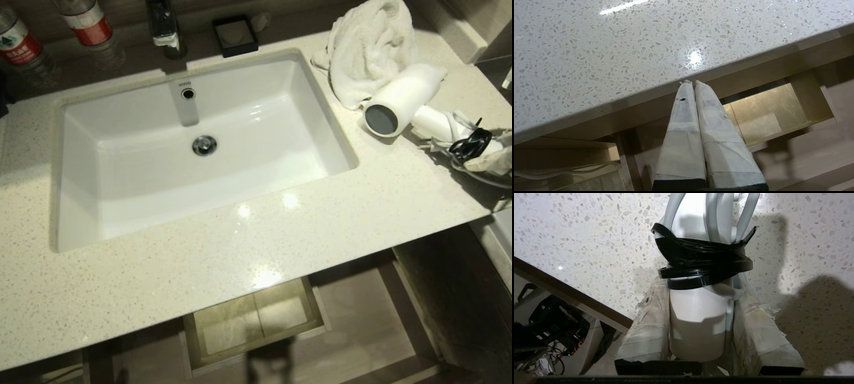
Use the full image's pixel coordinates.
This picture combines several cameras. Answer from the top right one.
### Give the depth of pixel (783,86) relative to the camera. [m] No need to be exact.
0.84 m

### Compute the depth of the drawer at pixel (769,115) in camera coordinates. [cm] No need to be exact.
81 cm

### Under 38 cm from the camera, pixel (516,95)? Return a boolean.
true

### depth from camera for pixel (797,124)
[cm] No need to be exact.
79 cm

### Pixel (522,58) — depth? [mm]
202 mm

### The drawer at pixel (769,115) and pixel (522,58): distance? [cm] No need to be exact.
79 cm

